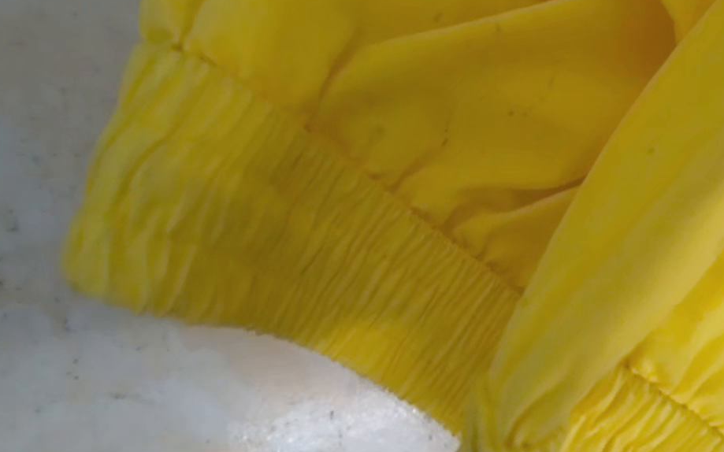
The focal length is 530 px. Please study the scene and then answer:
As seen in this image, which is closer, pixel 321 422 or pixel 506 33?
pixel 506 33

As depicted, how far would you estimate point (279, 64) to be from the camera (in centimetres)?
14.5

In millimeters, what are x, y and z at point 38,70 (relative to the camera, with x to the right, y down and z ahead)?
(-80, -38, 153)

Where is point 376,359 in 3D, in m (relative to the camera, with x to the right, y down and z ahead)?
(0.006, 0.036, 0.163)

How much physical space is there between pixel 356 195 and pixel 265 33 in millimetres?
47

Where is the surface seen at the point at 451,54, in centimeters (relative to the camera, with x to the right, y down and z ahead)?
(2.6, -4.6, 14.7)

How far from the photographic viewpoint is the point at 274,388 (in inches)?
6.87

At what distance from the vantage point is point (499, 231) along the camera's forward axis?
0.155 m

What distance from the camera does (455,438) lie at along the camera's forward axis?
185 mm

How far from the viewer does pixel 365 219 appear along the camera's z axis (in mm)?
152

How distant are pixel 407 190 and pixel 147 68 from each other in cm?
7.2

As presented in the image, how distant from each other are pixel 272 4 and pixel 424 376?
4.20 inches

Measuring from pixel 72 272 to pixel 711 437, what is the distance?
18.5 centimetres

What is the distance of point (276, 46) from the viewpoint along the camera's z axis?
5.64 inches

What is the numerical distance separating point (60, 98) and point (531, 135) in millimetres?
127

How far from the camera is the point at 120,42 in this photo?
0.501 ft

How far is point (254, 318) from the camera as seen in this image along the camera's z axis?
0.522 feet

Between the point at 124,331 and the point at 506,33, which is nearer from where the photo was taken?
the point at 506,33

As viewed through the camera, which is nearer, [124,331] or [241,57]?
[241,57]

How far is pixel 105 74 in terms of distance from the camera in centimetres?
15.4

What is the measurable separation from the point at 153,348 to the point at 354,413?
0.199 ft
